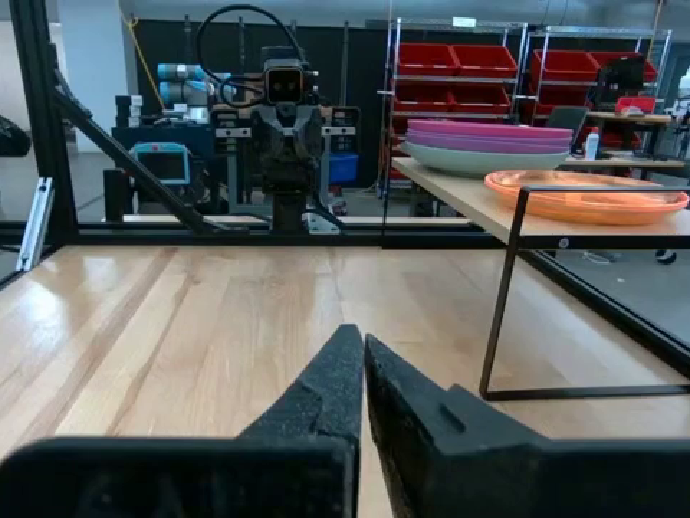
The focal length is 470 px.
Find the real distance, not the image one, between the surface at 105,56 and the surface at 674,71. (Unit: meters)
4.61 metres.

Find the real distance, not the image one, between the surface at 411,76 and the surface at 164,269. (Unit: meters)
3.72 metres.

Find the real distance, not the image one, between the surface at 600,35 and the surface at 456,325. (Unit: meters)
4.50 metres.

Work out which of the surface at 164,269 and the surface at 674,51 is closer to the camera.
The surface at 164,269.

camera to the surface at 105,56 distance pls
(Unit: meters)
3.57 metres.

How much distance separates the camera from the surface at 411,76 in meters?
3.92 metres.

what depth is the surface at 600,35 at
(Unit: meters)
4.05 metres.

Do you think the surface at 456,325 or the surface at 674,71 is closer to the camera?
The surface at 456,325.

